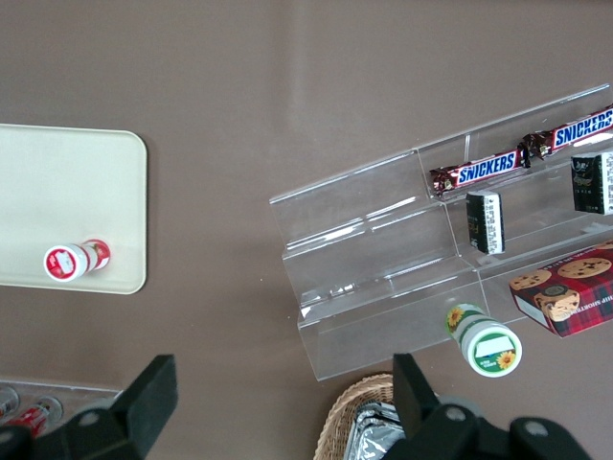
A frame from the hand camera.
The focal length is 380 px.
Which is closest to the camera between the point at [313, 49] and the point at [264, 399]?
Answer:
the point at [313, 49]
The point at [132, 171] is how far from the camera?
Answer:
0.585 meters
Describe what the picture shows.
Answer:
A robot gripper's dark fingers hover over a brownish-grey surface holding a clear divided organizer with candy bars and small boxes, a cookie box, a white tub, a pale tray with a small red-and-white bottle, and a woven basket with a silver package.
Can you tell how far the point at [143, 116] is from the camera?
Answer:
0.573 meters
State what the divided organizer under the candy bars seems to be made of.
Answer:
Clear plastic
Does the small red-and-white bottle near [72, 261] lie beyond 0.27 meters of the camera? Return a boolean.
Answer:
true
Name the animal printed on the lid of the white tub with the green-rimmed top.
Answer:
It shows a sunflower, not an animal.
